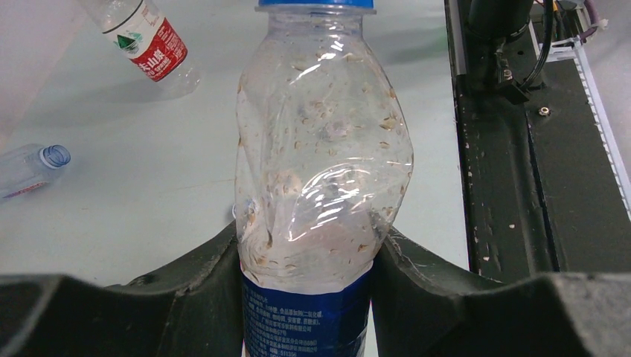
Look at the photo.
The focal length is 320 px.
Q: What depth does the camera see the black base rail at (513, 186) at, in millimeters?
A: 298 mm
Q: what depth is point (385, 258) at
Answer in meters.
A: 0.095 m
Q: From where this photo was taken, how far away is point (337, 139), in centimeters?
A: 8.6 cm
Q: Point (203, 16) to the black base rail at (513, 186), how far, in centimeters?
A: 55.3 cm
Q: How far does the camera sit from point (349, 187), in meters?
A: 0.087 m
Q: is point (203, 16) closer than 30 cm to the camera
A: no
